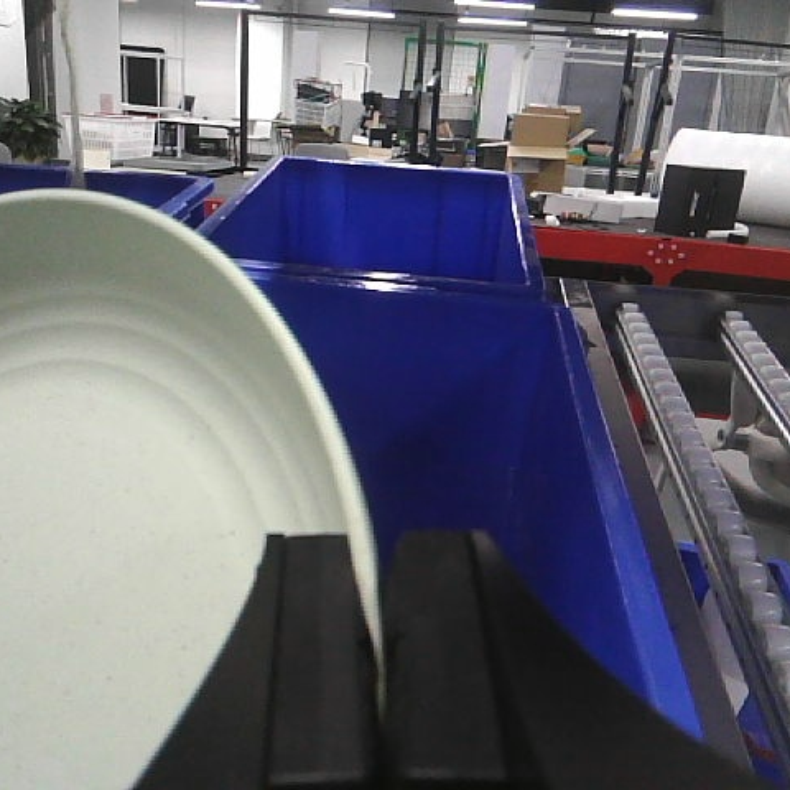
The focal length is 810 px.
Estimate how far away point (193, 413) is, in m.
0.177
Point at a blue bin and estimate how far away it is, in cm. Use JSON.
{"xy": [420, 226], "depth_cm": 117.2}
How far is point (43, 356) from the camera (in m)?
0.189
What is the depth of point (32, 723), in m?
0.180
